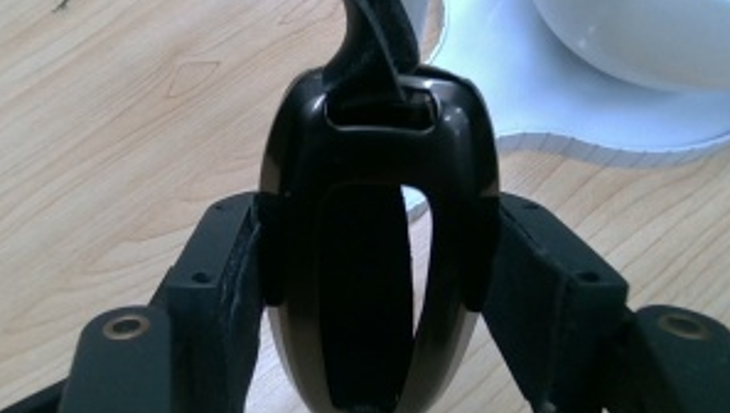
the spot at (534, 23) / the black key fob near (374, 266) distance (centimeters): 20.2
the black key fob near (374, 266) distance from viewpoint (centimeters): 10.0
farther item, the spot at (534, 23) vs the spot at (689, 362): spot at (534, 23)
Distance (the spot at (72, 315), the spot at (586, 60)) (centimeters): 24.0
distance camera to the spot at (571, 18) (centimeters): 21.2
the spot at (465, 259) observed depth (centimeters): 9.8
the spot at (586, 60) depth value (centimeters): 22.7
